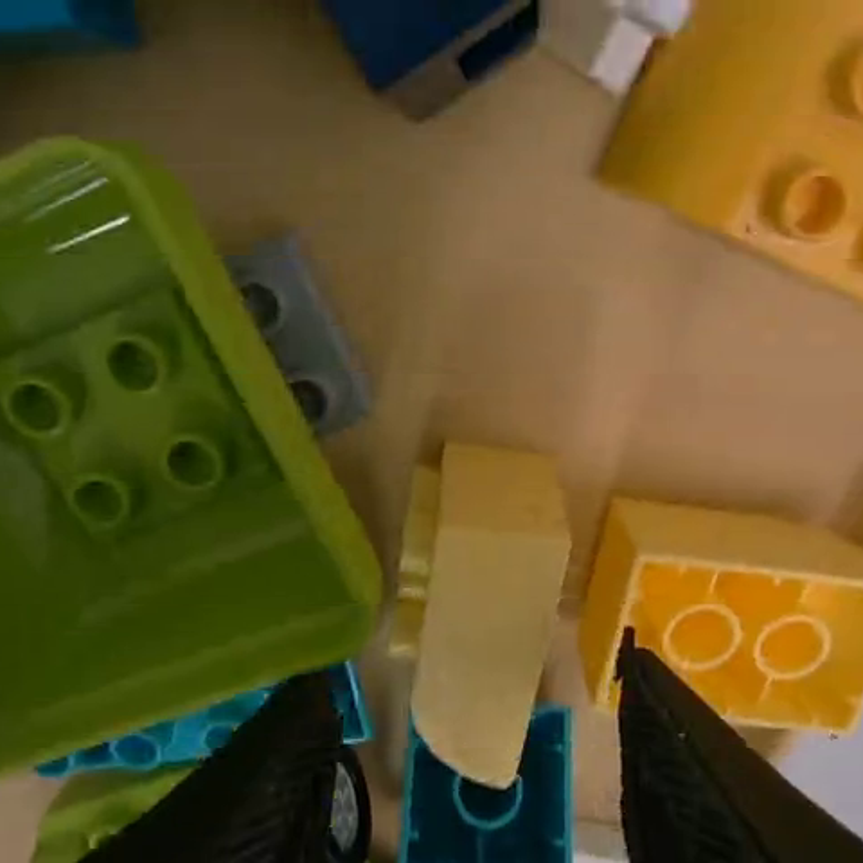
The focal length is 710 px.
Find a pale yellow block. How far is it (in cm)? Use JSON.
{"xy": [504, 538], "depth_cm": 10.0}
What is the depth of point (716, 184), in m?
0.097
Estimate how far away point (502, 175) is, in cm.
11.2
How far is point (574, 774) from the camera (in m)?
0.158
